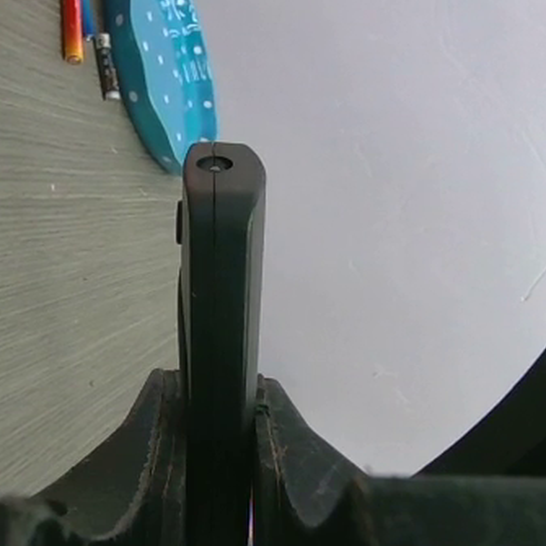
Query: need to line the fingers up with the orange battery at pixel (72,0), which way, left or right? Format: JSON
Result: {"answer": "left"}
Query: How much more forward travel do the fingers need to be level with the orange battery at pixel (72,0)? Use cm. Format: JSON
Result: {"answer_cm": 30.1}
